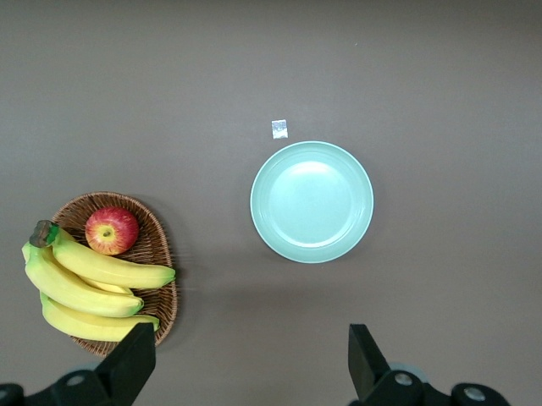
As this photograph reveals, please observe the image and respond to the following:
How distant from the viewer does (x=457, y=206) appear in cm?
54.9

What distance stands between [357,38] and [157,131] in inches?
14.30

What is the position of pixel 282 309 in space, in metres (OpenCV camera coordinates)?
(0.015, 0.177, 0.565)

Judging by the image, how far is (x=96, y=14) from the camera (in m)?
0.532

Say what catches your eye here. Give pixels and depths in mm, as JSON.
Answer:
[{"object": "small white scrap", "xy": [279, 129], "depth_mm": 542}]

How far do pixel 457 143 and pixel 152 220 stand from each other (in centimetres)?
51.3

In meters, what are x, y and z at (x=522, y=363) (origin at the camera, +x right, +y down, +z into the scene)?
(0.434, 0.273, 0.567)

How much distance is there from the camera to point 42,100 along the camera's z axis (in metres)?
0.543

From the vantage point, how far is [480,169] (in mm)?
544

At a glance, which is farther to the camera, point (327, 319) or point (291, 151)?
point (327, 319)

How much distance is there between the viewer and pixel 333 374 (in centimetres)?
57.3

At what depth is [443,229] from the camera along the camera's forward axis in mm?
552

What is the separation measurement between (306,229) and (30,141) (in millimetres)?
488

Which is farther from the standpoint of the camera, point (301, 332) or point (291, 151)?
point (301, 332)

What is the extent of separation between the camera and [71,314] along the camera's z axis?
0.502 m

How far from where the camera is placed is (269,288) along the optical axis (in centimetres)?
56.2

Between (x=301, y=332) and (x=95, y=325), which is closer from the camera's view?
(x=95, y=325)

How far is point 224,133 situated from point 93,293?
318 millimetres
